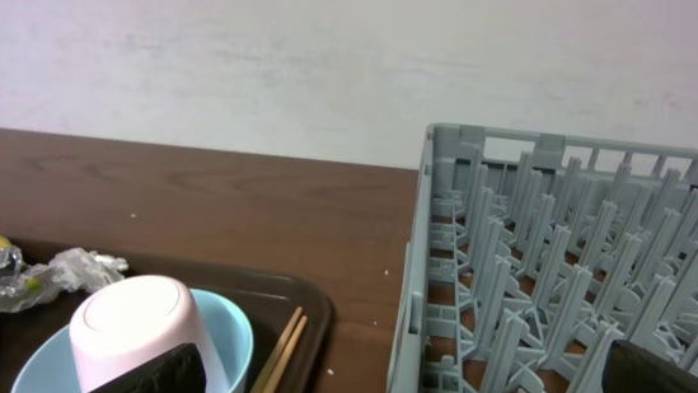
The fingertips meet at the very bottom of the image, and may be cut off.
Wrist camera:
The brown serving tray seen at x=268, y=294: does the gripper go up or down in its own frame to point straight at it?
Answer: Down
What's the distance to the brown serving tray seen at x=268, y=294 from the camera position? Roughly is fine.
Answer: 36 cm
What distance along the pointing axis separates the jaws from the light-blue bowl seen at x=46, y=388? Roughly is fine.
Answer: 10 cm
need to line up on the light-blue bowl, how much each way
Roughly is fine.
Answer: 20 cm to the left / 11 cm down
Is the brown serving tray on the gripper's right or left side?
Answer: Left
